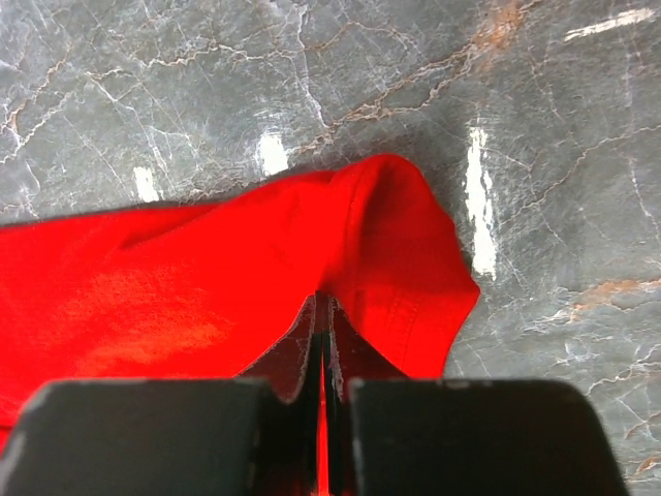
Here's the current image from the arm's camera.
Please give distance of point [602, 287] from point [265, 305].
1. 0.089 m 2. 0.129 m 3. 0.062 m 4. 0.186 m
2
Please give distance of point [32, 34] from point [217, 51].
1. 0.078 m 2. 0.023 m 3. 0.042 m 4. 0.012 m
1
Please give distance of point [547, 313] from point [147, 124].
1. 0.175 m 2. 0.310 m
1
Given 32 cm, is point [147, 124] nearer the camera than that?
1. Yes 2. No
1
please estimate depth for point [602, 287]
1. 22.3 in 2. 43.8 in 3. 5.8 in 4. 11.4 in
3
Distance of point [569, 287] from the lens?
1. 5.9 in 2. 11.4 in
1
